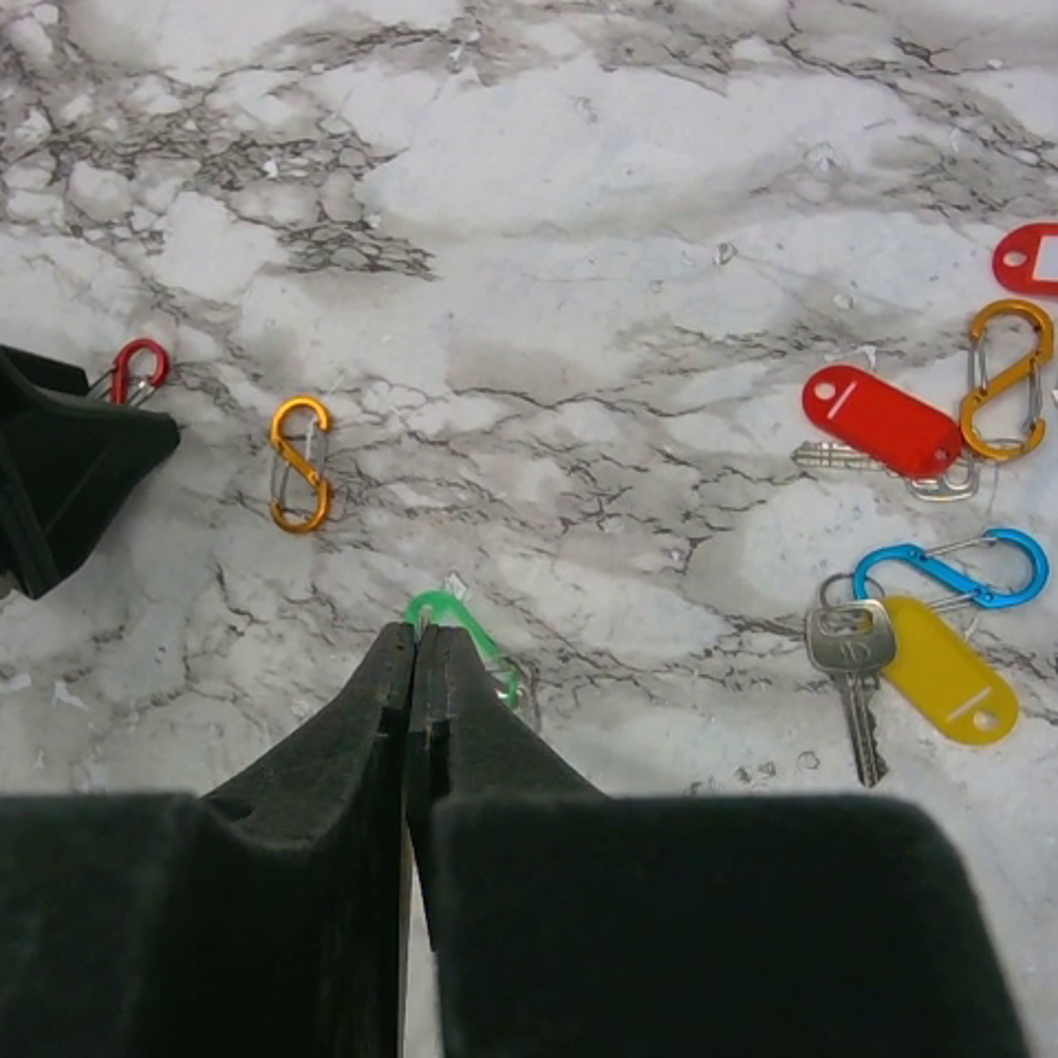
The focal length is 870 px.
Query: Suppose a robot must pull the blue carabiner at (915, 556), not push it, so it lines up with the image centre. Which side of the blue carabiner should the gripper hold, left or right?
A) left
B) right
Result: A)
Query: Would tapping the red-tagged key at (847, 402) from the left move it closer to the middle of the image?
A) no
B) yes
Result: A)
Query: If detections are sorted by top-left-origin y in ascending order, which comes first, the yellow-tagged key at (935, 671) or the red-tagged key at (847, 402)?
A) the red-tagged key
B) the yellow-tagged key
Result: A)
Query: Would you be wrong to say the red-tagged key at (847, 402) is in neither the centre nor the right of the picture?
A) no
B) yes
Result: B)
